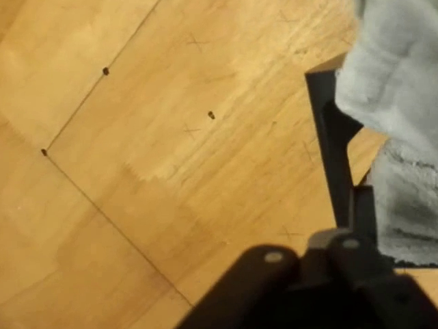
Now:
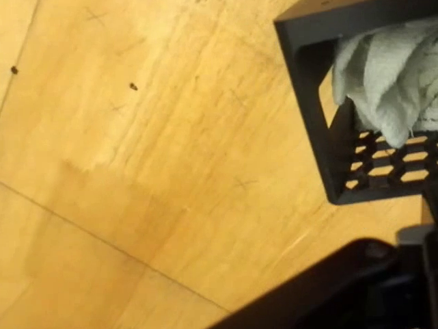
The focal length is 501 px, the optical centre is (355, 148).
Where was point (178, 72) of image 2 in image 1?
[257, 113]
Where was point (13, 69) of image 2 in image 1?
[105, 70]
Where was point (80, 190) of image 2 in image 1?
[131, 196]
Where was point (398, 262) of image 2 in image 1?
on the gripper
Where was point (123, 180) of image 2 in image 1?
[174, 199]
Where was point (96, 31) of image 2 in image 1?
[192, 55]
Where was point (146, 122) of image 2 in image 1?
[213, 150]
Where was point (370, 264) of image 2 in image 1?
on the gripper
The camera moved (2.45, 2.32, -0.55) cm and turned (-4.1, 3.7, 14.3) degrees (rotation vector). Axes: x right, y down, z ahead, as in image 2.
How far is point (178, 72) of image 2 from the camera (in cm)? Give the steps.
Same point in image 1: (257, 113)
Lens distortion: small
Corrected for the turn = (257, 113) rotated by (4.1, -3.7, -14.3) degrees = (212, 106)
Shift in x = 212 - 178 = 34 px
Pixels from centre = 212 - 355 = -143 px
Depth = (focal length × move right - pixels from centre × move ahead) / shift = (501 × 2.45 - (-143) × (-0.55)) / 34 = (1227.45 - 78.65) / 34 = 1148.8 / 34 = 33.8 cm
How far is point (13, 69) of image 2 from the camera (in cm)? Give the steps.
Same point in image 1: (105, 70)
Lens distortion: small
Corrected for the turn = (105, 70) rotated by (4.1, -3.7, -14.3) degrees = (44, 101)
Shift in y = 101 - 69 = 32 px
Pixels from centre = 101 - 148 = -47 px
Depth = (focal length × move down - pixels from centre × move ahead) / shift = (501 × 2.32 - (-47) × (-0.55)) / 32 = (1162.32 - 25.85) / 32 = 1136.47 / 32 = 35.5 cm
